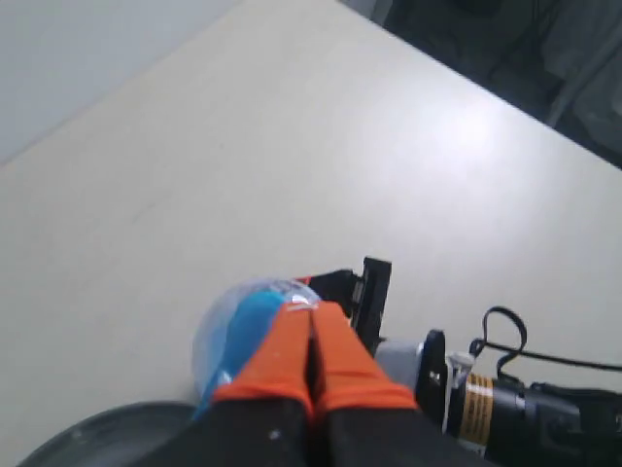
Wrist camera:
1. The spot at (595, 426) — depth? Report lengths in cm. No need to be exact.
26
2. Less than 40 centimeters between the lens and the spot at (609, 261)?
no
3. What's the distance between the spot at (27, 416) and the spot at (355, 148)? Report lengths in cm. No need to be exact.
43
